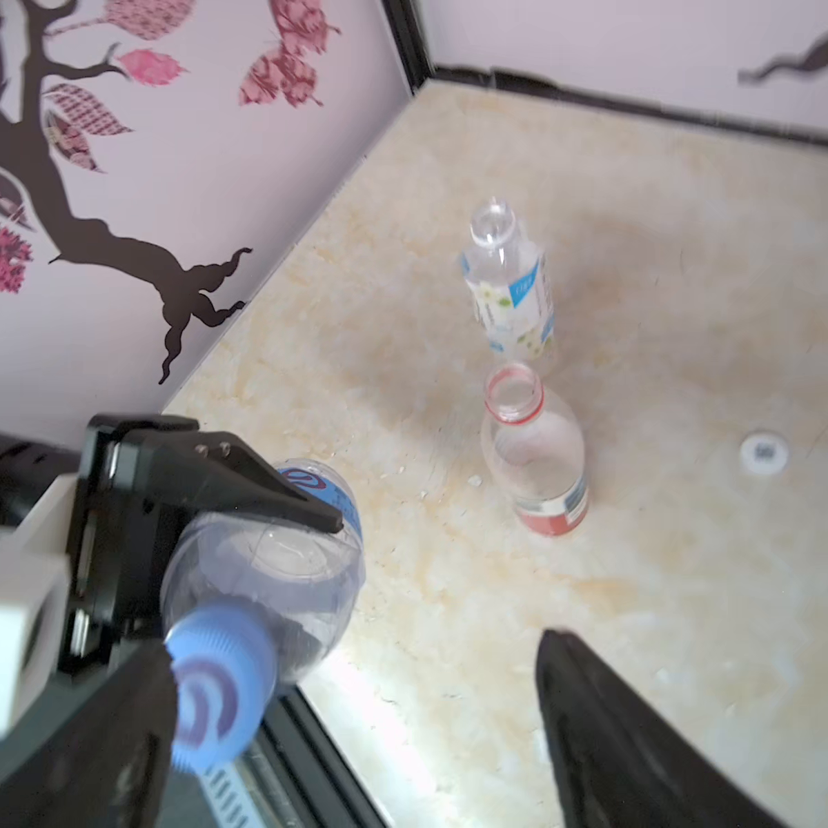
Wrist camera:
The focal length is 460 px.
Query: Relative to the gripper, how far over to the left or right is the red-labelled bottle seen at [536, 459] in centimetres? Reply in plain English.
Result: About 10.9 centimetres to the right.
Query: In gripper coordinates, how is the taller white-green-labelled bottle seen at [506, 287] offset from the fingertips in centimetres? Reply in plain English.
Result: Travel 10.6 centimetres to the right, 0.4 centimetres up and 27.5 centimetres forward.
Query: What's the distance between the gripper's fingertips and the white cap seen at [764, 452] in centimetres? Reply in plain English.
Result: Approximately 43.0 centimetres.
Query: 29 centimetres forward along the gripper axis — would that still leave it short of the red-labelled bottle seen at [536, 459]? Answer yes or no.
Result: No
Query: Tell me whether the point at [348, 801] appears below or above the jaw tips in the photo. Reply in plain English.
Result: The point at [348, 801] appears below the jaw tips in the photo.
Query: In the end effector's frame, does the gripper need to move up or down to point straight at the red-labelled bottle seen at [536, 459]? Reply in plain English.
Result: For pointing at the red-labelled bottle seen at [536, 459], the required vertical shift in gripper coordinates is down.
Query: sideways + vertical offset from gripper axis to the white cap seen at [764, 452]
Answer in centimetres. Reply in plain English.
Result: To center the white cap seen at [764, 452] on the tool axis, the gripper moves 32.5 centimetres to the right and 11.6 centimetres down.
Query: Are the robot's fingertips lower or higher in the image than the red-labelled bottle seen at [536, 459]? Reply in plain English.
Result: In the image, the robot's fingertips appear lower than the red-labelled bottle seen at [536, 459].
